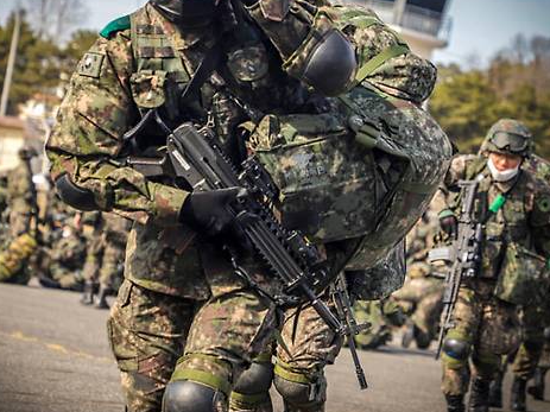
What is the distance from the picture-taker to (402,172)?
4.87m

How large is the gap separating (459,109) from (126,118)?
4737 cm

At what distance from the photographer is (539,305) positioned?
11.3m

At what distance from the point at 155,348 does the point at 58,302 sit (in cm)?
1267

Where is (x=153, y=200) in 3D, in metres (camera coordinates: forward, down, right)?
(4.42, -0.02, -0.42)

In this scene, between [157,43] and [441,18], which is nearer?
[157,43]

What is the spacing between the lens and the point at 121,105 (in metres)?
4.57

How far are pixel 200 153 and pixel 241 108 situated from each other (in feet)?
0.84

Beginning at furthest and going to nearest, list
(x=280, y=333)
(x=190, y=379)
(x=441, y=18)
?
(x=441, y=18) > (x=280, y=333) > (x=190, y=379)

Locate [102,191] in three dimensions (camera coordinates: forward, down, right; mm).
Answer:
(4455, -49, -595)

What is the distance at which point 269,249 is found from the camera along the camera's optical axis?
14.9 ft

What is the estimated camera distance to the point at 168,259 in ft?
15.3

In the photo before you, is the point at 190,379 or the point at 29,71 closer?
the point at 190,379

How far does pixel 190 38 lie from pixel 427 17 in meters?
51.8

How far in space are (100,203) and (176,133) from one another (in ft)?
1.19

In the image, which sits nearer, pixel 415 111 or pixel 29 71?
pixel 415 111

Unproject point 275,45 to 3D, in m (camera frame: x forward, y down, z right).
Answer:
(4.52, -0.56, 0.00)

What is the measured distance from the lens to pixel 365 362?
567 inches

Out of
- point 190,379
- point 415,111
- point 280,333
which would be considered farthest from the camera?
point 280,333

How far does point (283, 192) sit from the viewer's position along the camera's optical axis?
462 cm

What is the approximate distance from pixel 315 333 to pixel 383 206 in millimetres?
1219

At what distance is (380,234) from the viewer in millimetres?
4984

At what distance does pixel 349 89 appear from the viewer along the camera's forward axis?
4665mm
